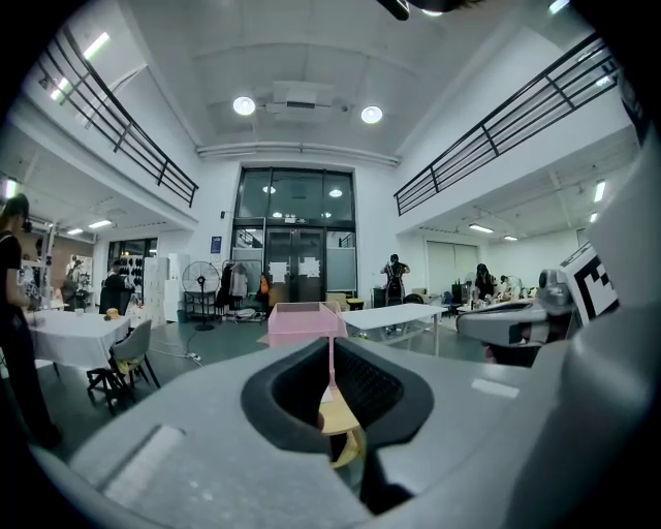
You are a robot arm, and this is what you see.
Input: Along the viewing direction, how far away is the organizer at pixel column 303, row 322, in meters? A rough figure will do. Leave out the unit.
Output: 0.7
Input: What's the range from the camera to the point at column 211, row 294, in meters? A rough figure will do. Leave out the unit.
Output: 3.1
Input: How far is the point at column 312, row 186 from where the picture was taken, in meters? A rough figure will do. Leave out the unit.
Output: 4.3
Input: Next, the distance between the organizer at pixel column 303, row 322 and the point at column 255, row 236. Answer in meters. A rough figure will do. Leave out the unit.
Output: 3.7
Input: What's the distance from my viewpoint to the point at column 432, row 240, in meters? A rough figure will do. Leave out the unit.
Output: 4.3
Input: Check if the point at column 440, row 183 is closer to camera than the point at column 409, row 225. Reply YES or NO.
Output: YES
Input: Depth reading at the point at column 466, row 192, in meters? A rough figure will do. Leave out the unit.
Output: 2.2
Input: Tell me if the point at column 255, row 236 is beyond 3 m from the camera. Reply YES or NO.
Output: YES
